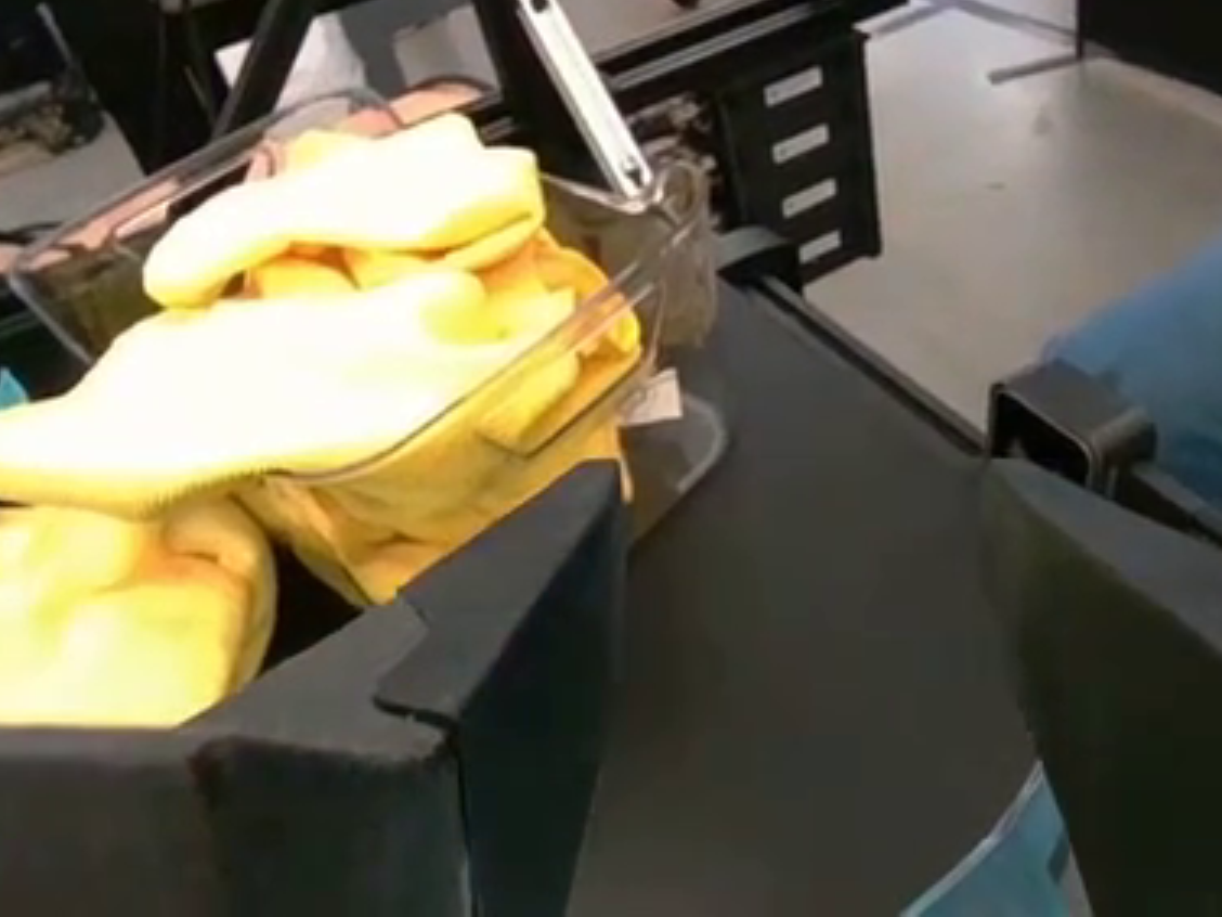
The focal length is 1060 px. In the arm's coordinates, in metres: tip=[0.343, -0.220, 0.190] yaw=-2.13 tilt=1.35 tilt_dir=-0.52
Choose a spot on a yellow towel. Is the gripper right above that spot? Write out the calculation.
Yellow towel: at (60, 619)
Going straight down, the gripper lands: below the picture
Gap right in the picture ≈ -0.265 m
Gap up in the picture ≈ 0.167 m
Picture right, in the arm's axes = (cos(yaw), sin(yaw)) = (cos(-2.13), sin(-2.13)) = (-0.531, -0.848)
Picture up, in the arm's axes = (-sin(yaw), cos(yaw)) = (0.848, -0.531)
Move = gap right * picture right + gap up * picture up = -0.265 * (-0.531, -0.848) + 0.167 * (0.848, -0.531) = (0.282, 0.136) m
Target = tip + move = (0.343, -0.220) + (0.282, 0.136) = (0.625, -0.084) m
Distance to move = sqrt(0.282^2 + 0.136^2) = 0.313 m
Lined up (within 0.02 m)? 0.313 >= 0.02, so no
